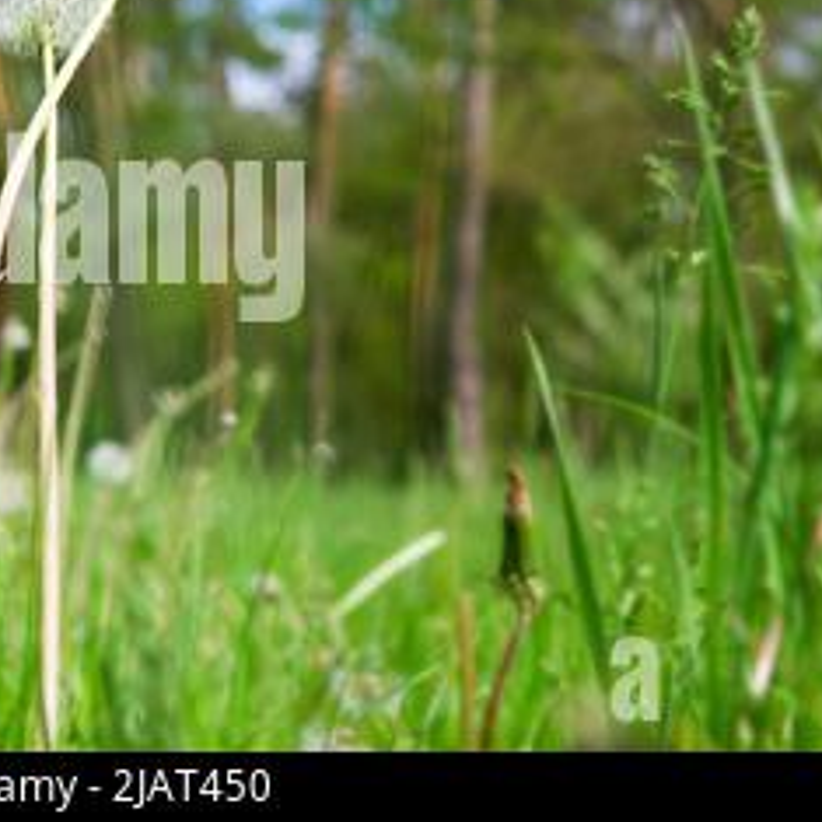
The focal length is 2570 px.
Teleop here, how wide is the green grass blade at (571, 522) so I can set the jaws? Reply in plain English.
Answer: 5 mm or so.
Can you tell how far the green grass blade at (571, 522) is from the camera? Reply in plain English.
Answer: 712 mm from the camera.
